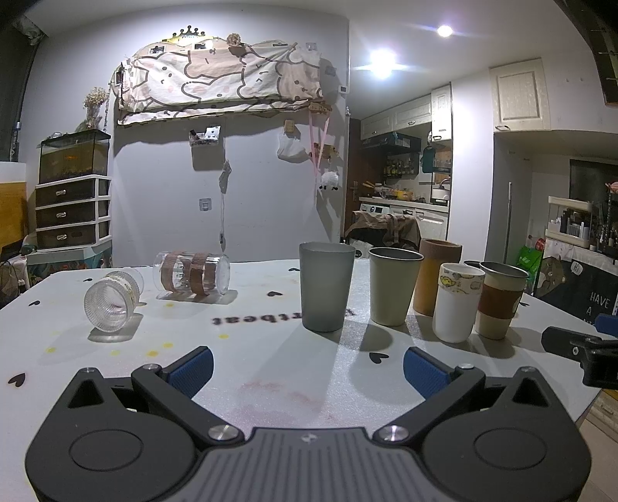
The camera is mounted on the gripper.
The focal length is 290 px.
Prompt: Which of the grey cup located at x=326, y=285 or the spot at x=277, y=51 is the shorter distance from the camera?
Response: the grey cup located at x=326, y=285

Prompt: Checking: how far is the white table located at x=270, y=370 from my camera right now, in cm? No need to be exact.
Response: 29 centimetres

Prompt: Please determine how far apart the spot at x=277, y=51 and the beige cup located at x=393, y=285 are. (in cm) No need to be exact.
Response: 129 centimetres

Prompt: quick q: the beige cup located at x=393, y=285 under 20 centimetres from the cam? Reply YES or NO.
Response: NO

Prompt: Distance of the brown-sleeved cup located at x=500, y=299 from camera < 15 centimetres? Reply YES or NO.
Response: NO

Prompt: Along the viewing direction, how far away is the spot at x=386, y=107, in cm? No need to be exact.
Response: 261 centimetres

